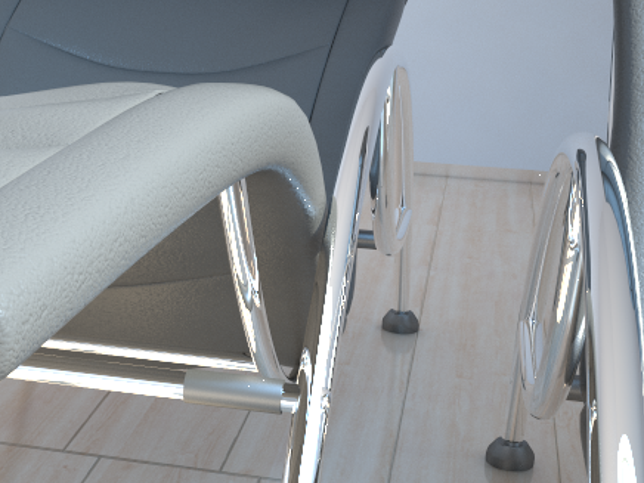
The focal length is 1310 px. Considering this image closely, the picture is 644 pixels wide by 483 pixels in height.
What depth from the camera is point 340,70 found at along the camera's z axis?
1.98 m

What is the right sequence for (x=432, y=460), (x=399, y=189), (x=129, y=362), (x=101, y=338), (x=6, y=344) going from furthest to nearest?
(x=399, y=189), (x=432, y=460), (x=129, y=362), (x=101, y=338), (x=6, y=344)

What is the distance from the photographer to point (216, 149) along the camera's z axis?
0.84 meters

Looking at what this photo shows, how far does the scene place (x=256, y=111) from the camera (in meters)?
0.95

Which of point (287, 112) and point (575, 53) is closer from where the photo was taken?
point (287, 112)

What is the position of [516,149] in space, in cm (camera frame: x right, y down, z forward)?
(59, -28, 413)

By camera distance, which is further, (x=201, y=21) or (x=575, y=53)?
(x=575, y=53)

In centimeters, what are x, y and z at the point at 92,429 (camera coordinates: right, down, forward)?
(-37, 31, 210)

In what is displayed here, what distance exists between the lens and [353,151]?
1.36 metres

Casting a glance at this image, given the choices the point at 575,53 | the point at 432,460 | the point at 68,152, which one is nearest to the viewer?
the point at 68,152

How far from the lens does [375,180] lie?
5.82 ft

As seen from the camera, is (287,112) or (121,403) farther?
(121,403)

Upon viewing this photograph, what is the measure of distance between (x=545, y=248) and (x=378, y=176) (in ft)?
0.85

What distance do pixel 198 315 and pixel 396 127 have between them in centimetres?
77

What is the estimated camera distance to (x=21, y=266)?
0.58 metres

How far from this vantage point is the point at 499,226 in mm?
3586

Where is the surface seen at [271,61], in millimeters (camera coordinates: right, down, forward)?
(-80, -282, 2055)

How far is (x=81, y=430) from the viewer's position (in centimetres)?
209

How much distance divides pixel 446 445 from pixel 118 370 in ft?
3.48

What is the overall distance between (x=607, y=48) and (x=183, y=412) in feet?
7.48

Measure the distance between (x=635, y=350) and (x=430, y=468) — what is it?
131 cm

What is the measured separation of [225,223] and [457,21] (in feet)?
10.2

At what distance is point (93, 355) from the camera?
5.26ft
